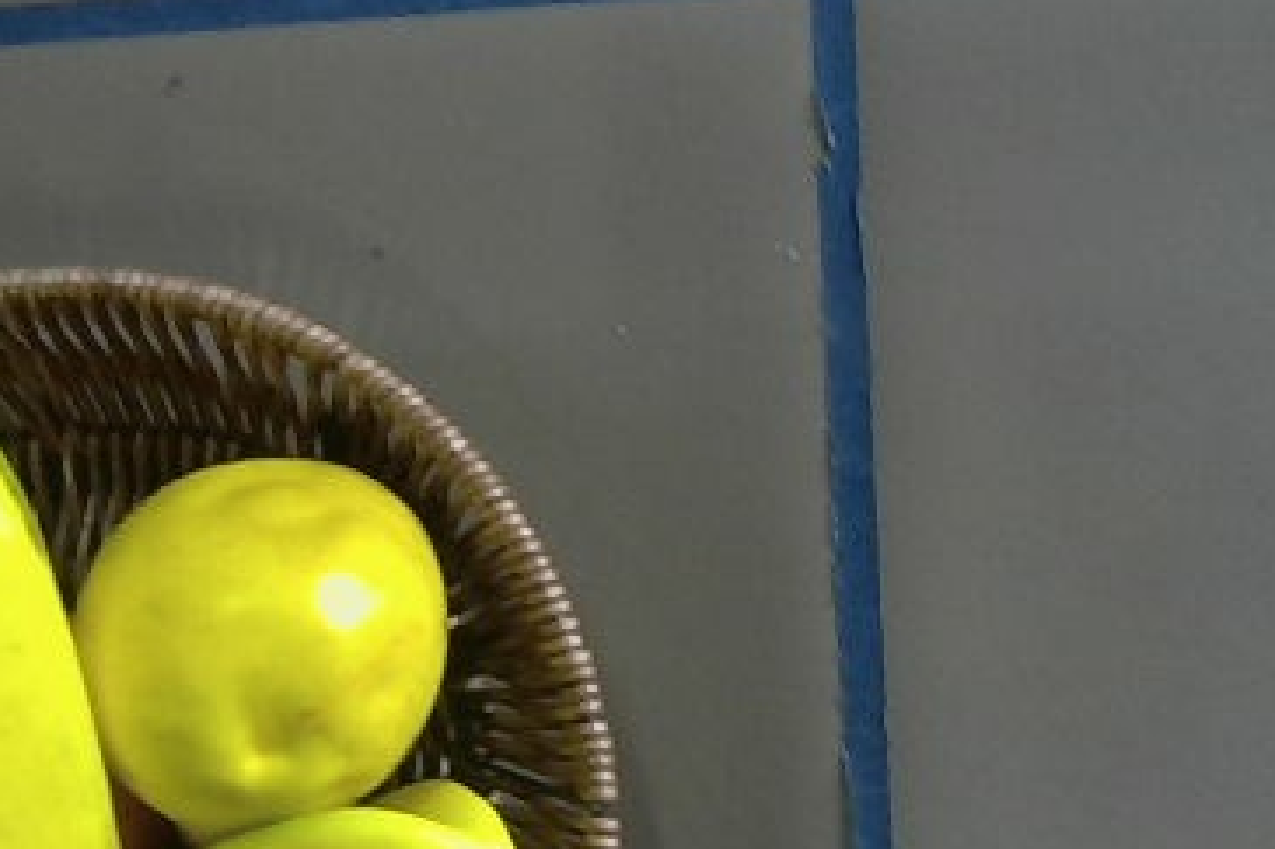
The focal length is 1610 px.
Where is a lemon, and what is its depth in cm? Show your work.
Pixel: (260, 609)
Opposite edges: (220, 467), (312, 808)
Apparent span = √((312 - 220)² + (808 - 467)²) = 353 px
Real span ≈ 6.9 cm
Distance from the camera = focal length × real span / apparent span = 1610 × 6.9 / 353 = 31.5 cm
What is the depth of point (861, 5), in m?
0.37
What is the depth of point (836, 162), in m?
0.37
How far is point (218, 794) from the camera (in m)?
0.30
